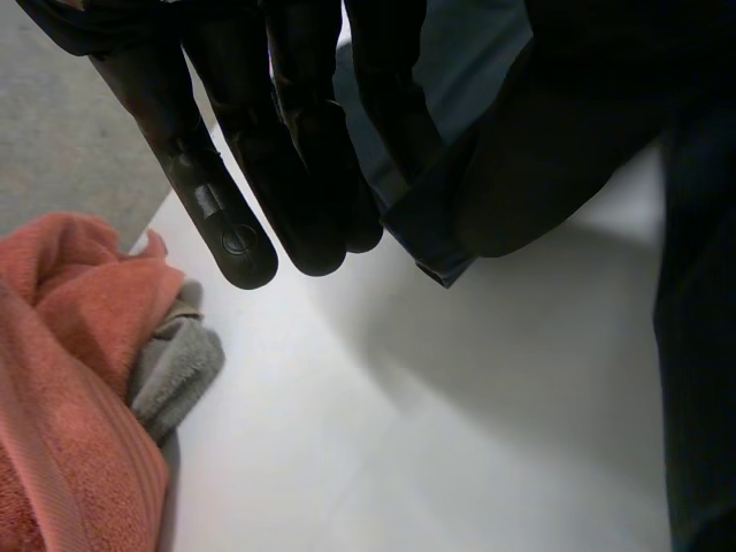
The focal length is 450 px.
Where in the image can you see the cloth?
(427, 255)

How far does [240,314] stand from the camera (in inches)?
11.57

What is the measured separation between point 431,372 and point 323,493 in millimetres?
67

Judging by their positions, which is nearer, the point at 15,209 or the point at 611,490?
the point at 611,490

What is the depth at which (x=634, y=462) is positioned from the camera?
0.123 m

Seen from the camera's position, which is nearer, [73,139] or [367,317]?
[367,317]

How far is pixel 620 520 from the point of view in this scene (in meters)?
0.119

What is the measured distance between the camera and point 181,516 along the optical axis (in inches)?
9.22

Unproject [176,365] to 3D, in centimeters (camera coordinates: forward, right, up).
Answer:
(26.0, -11.2, -4.9)

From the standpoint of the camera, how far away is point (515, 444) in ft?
0.477

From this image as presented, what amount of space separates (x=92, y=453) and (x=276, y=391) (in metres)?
0.090

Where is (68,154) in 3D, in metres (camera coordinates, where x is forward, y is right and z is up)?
(0.537, -0.361, 0.151)

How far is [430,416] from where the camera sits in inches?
6.68

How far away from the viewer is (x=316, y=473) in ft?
0.624

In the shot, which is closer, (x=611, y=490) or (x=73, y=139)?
(x=611, y=490)

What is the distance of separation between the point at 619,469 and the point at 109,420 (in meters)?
0.231

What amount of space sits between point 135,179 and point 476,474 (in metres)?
0.585

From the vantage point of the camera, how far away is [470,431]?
0.513 feet
